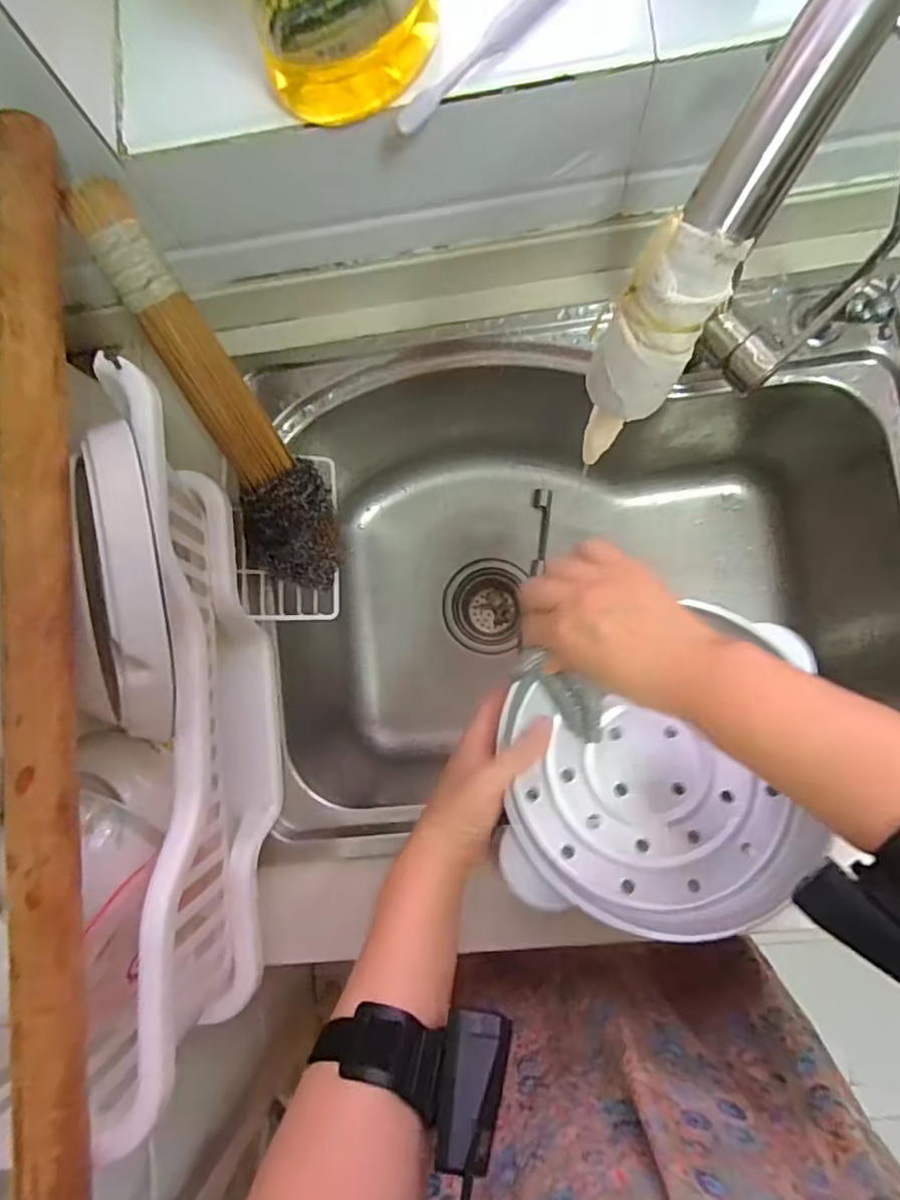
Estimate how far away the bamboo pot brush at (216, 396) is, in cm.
46.1
